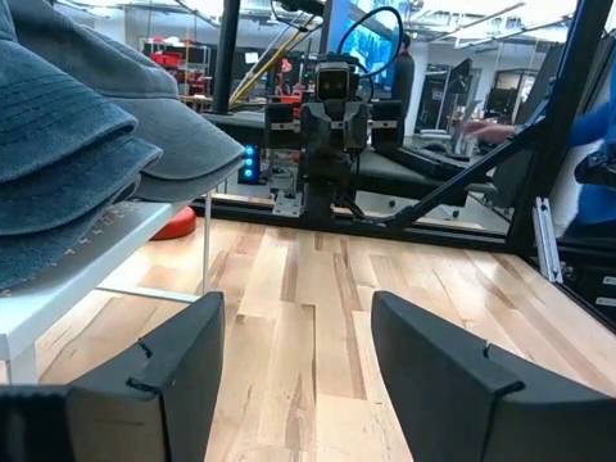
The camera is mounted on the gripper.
Query: I'm aiming for the hat at x=91, y=57: left or right from here?
Result: left
Query: Along the approach direction, how far must the gripper still advance to reach the hat at x=91, y=57? (Unit: centimetres) Roughly is fine.
Result: 20 centimeters
Query: How much do I need to move up or down, in my own frame, to center the gripper on the hat at x=91, y=57? (Unit: centimetres) Roughly is fine.
Result: up 7 centimeters
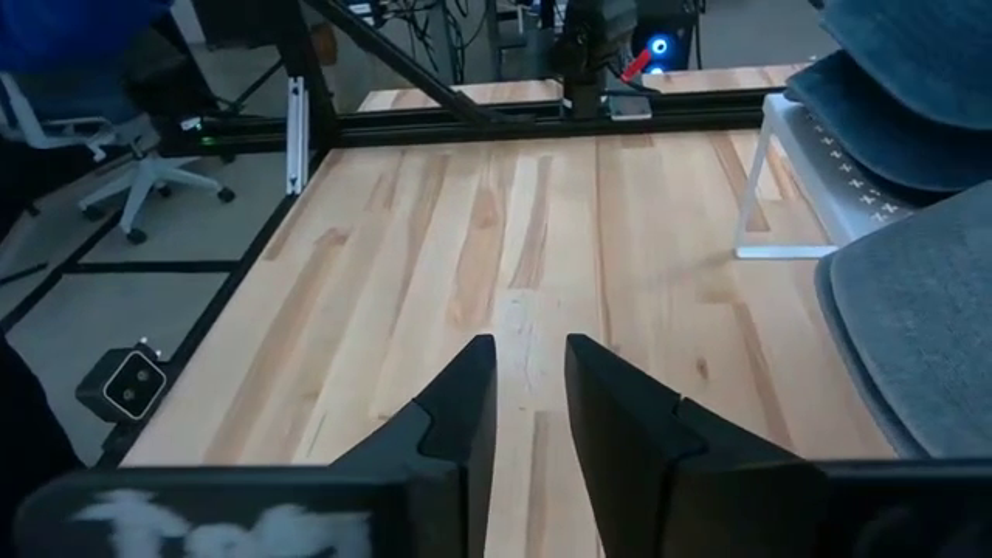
Query: I'm aiming for the hat at x=918, y=41: left or right from here?
Result: right
Query: Along the approach direction, how far must the gripper still advance to reach the hat at x=918, y=41? (Unit: centimetres) Roughly is fine.
Result: 17 centimeters
Query: How much do I need to move up or down, in my own frame, to center the gripper on the hat at x=918, y=41? (Unit: centimetres) Roughly is fine.
Result: up 8 centimeters
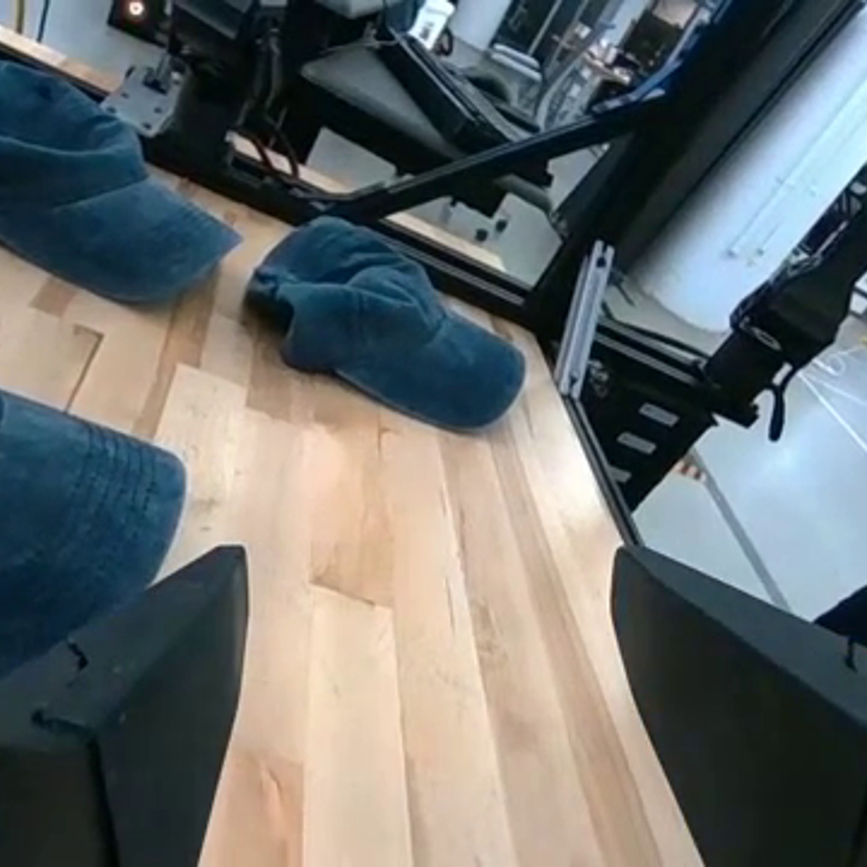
Query: Along the approach direction, how far must the gripper still advance to reach the blue hat at x=374, y=333? (Unit: centimetres) Roughly is fine.
Result: 42 centimeters
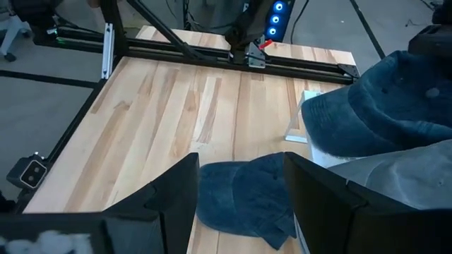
Query: Along the approach direction, how far must the gripper still advance to reach the hat at x=352, y=129? (Unit: centimetres) Roughly is fine.
Result: 21 centimeters
